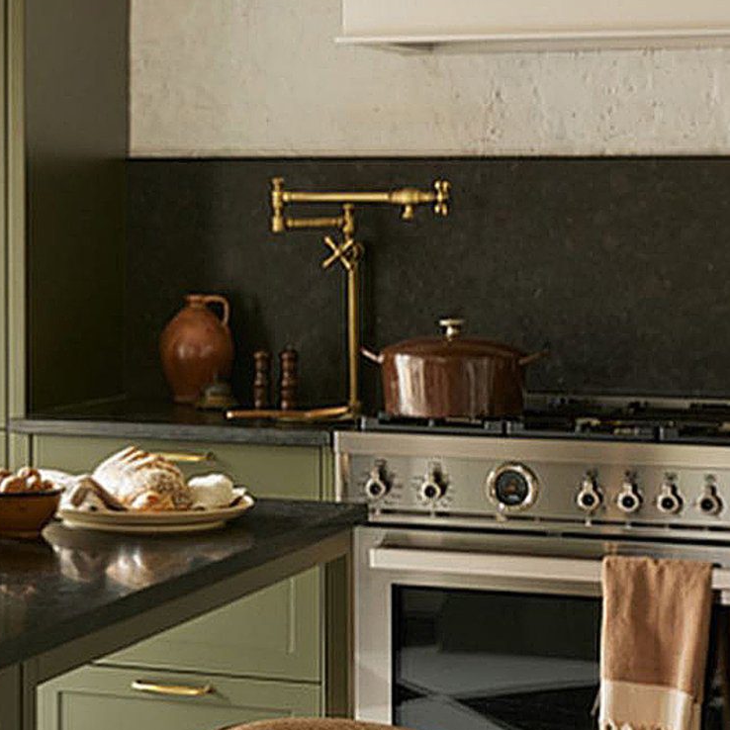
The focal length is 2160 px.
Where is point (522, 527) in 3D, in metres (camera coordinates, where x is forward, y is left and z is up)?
(4.38, -0.32, -0.33)

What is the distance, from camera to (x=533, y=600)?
437 cm

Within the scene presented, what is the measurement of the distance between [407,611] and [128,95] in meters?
1.60

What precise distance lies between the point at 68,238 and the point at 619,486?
1.54 metres

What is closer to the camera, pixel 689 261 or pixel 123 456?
pixel 123 456

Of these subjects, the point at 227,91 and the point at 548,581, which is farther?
the point at 227,91

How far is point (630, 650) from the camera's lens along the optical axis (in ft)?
13.8

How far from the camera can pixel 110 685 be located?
15.5ft

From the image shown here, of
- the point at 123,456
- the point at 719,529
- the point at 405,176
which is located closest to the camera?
the point at 123,456

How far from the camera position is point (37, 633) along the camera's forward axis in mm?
2547

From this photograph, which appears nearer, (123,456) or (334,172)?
(123,456)

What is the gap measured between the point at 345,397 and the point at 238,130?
2.32 feet

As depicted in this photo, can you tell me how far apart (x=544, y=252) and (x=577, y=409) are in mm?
425

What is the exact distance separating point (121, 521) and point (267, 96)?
2.23m

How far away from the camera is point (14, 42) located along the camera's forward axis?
483cm

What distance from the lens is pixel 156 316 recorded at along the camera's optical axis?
17.6 ft

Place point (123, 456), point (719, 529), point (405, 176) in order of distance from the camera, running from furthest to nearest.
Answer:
point (405, 176) > point (719, 529) > point (123, 456)

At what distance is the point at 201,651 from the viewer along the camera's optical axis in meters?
4.64

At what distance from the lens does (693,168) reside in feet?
16.0

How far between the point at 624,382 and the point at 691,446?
734 mm

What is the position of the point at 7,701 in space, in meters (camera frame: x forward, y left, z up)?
(2.54, 0.41, -0.39)

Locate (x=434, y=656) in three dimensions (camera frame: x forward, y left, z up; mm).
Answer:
(4469, -144, -599)

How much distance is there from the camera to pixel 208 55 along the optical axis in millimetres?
5289
